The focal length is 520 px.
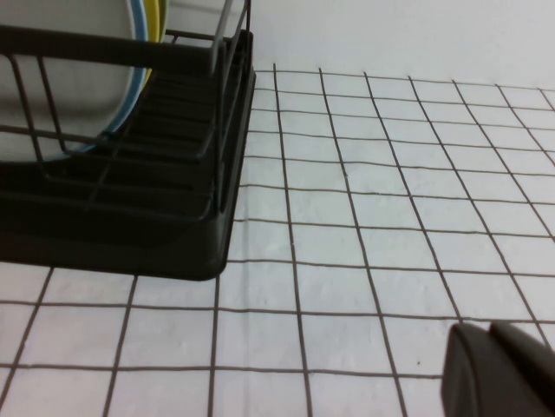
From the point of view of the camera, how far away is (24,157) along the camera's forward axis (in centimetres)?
34.1

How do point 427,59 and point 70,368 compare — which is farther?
point 427,59

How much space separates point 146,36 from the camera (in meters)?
0.334

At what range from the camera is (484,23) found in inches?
22.76

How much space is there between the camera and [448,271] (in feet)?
1.237

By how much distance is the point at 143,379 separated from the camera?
0.949 feet

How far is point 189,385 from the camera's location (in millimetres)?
290

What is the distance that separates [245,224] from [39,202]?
0.140 m

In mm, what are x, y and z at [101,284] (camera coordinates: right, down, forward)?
(-106, 44, 332)

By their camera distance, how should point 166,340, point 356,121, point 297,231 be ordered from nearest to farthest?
point 166,340 < point 297,231 < point 356,121

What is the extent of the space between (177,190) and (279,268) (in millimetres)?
87

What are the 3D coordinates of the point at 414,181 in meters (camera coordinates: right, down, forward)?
(0.126, -0.029, 0.457)

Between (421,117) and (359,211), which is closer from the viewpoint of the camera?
(359,211)

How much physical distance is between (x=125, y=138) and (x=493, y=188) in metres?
0.319

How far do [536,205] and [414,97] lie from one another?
18.8 cm

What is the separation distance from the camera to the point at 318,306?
0.339m

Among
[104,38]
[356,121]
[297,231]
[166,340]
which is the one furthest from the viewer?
[356,121]

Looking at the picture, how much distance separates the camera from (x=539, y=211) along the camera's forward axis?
44.4cm

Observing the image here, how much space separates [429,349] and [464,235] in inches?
4.66

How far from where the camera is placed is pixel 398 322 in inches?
13.27

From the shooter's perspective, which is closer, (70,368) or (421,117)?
(70,368)

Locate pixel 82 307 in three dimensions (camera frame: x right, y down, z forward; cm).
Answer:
(-11.3, 5.6, 31.8)

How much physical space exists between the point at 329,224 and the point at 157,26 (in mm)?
189
